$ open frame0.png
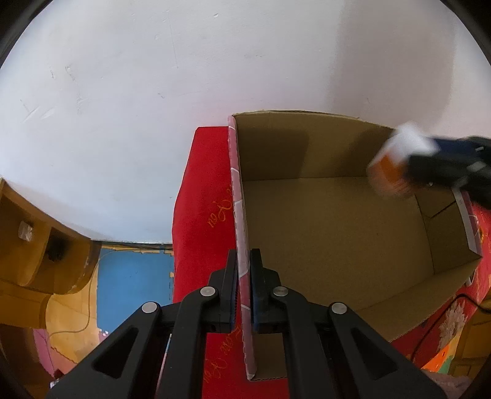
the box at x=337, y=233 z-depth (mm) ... 178
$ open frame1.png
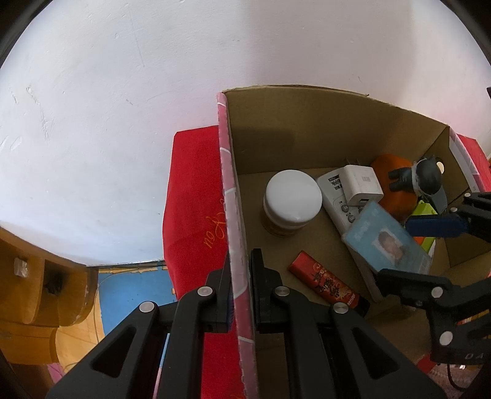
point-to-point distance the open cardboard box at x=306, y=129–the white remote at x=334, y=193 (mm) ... 68
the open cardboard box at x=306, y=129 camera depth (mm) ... 162
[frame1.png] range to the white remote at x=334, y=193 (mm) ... 170
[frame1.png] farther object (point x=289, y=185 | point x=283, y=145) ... point x=283, y=145
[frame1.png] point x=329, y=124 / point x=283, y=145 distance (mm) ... 52
